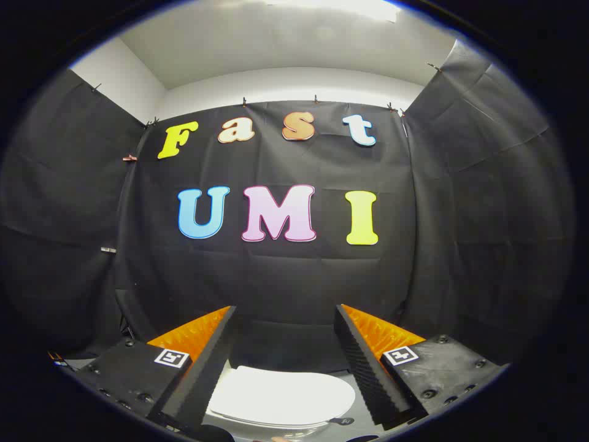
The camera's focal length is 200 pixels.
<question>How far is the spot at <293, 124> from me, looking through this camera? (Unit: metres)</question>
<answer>The depth is 1.065 metres.</answer>
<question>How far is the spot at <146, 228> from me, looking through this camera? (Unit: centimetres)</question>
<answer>Maybe 93.9 centimetres.</answer>
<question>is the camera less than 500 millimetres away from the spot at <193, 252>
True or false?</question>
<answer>False</answer>
